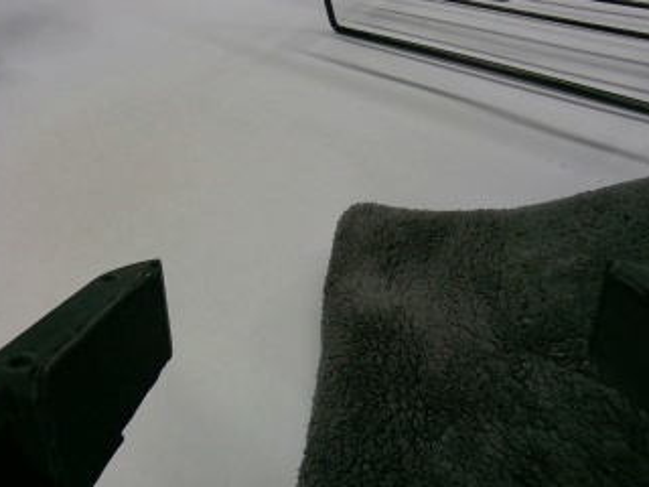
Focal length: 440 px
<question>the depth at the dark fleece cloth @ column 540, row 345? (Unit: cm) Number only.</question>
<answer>12.0</answer>
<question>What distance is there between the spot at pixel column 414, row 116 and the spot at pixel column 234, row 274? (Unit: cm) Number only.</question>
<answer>11.3</answer>
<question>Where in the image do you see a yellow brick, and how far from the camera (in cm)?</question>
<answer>Not in view.</answer>
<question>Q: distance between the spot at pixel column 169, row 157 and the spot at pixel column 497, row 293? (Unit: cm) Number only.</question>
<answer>18.2</answer>
